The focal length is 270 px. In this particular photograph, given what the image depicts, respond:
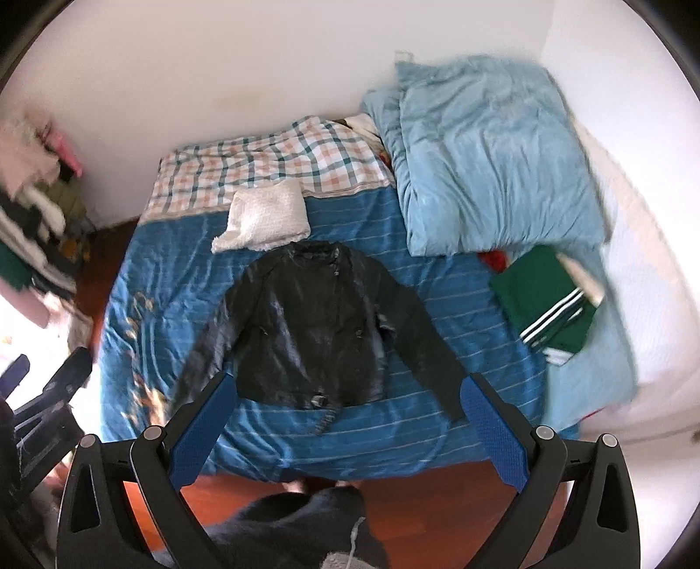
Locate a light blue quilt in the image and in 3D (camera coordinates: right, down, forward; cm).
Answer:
(495, 162), at (54.6, -49.3, 85.4)

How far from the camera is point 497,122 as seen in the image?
33.90 inches

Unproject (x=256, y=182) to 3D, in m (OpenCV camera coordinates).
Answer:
(-0.391, -0.448, 1.012)

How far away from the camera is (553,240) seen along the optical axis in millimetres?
858

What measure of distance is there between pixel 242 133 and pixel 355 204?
799 millimetres

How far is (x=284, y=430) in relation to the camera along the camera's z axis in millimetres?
653

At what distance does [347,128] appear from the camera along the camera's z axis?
1124 mm

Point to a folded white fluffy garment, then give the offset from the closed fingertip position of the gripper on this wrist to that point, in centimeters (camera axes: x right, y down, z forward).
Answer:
(267, 217), offset (-27.8, -28.3, 72.1)

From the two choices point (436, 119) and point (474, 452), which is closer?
point (474, 452)

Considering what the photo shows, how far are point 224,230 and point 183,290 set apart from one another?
268mm

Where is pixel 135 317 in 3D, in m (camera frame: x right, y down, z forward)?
(-0.775, 0.090, 0.755)

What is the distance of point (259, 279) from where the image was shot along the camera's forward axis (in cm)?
83.1

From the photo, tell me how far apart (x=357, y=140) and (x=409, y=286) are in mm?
714

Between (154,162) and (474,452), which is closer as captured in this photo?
(474,452)

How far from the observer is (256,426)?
25.48 inches

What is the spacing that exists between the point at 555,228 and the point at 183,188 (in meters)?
1.579

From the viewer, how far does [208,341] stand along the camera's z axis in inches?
29.37

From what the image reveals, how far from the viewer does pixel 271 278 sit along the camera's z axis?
84.0 cm
